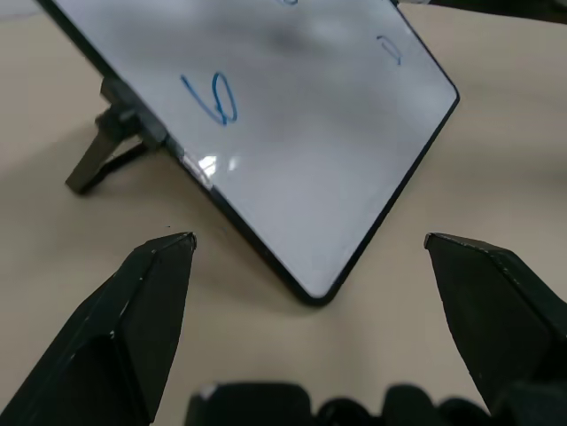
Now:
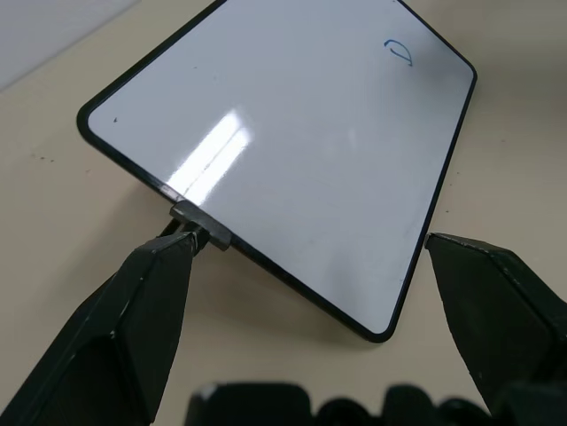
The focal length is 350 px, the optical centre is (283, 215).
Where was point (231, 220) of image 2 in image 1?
[172, 123]
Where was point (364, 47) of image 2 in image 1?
[355, 33]
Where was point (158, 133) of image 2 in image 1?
[114, 15]
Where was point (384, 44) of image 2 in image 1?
[377, 38]
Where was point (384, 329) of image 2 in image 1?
[324, 294]
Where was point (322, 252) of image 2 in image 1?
[269, 192]
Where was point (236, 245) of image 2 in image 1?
[170, 149]
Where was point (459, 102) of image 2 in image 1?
[440, 113]
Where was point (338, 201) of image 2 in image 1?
[299, 150]
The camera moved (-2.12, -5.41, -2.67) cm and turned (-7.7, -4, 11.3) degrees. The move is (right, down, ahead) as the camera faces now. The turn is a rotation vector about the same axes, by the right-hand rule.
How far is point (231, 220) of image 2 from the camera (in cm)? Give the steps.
In image 1: (172, 123)
Lens distortion: small
Without the rotation = (172, 123) rotated by (7.7, 4, -11.3) degrees = (174, 96)
Shift in y = 96 - 220 = -124 px
Pixels from centre = 96 - 215 = -119 px
Depth = (focal length * move down - pixels from centre * move ahead) / shift = (350 * (-5.41) - (-119) * (-2.67)) / (-124) = (-1893.5 - 317.73) / (-124) = -2211.23 / (-124) = 17.8 cm
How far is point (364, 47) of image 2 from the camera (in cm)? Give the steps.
In image 1: (355, 33)
Lens distortion: small
Without the rotation = (355, 33) rotated by (7.7, 4, -11.3) degrees = (342, -49)
Shift in y = -49 - 47 = -96 px
Pixels from centre = -49 - 215 = -264 px
Depth = (focal length * move down - pixels from centre * move ahead) / shift = (350 * (-5.41) - (-264) * (-2.67)) / (-96) = (-1893.5 - 704.88) / (-96) = -2598.38 / (-96) = 27.1 cm
